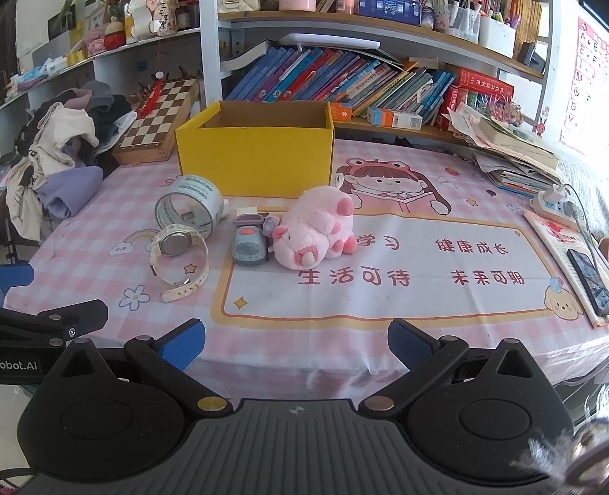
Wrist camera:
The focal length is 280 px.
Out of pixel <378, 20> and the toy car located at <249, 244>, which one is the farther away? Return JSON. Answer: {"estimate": "pixel <378, 20>"}
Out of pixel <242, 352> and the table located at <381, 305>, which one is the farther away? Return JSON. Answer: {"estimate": "table located at <381, 305>"}
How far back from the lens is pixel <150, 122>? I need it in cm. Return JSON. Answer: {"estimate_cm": 56}
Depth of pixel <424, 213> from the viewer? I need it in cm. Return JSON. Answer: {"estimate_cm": 43}
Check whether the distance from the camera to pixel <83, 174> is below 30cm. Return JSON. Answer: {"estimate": false}
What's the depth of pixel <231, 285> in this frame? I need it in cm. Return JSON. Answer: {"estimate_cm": 31}
